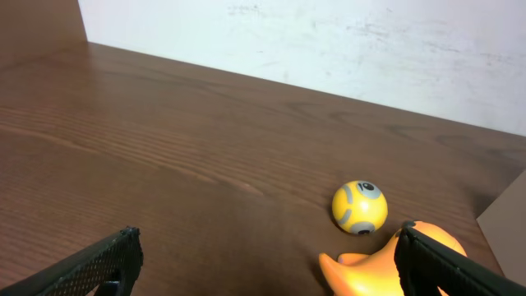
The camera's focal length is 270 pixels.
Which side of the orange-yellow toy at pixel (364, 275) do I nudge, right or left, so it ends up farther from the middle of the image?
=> left
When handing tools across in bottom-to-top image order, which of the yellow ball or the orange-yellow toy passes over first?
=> the orange-yellow toy
